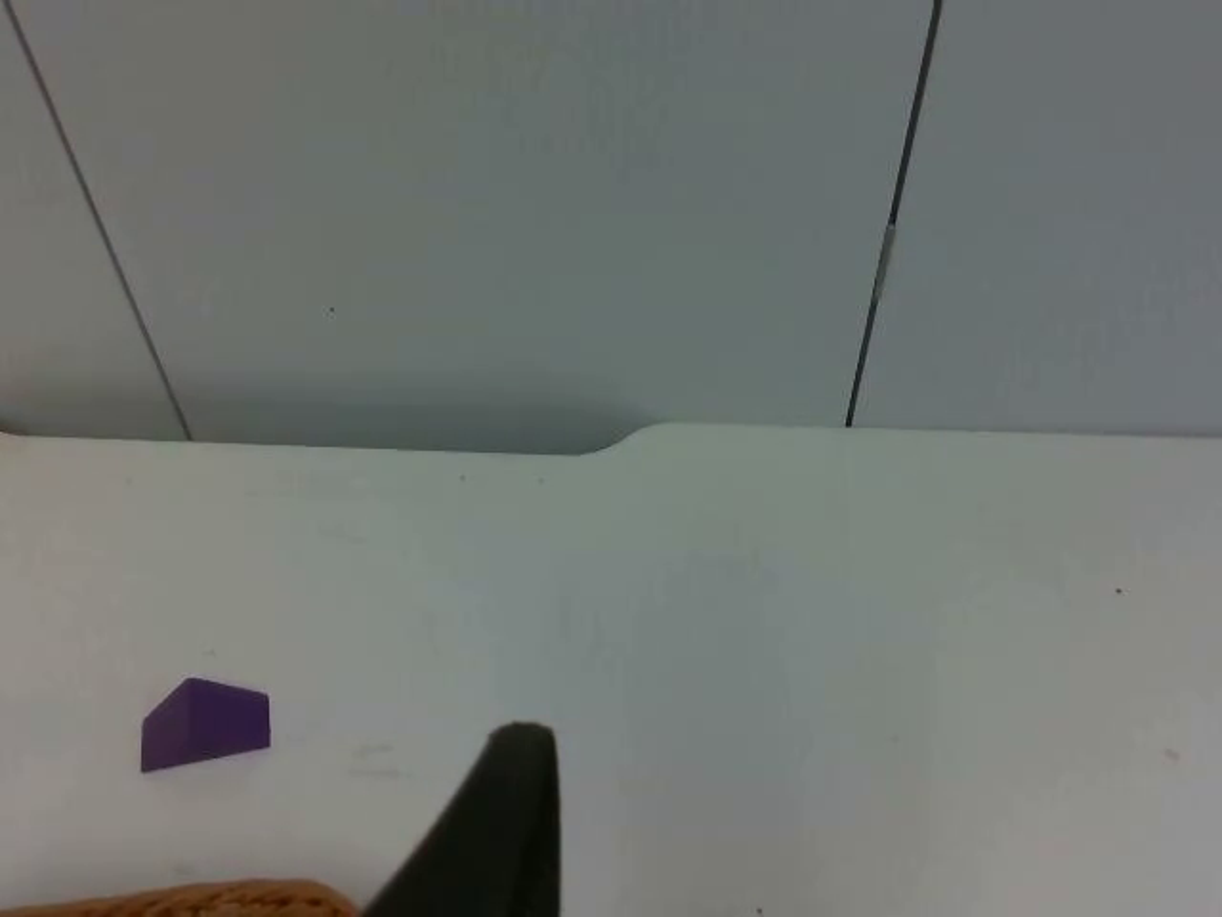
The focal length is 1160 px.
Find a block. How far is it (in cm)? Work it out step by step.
Position in the image: (209, 725)
Opposite edges: (142, 731), (267, 706)
Apparent span = √((267 - 142)² + (731 - 706)²) = 127 px
Real span ≈ 5.9 cm
Depth = focal length × real span / apparent span = 1160 × 5.9 / 127 = 53.9 cm
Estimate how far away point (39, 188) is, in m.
0.596
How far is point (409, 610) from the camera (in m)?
0.610
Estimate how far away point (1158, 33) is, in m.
0.485
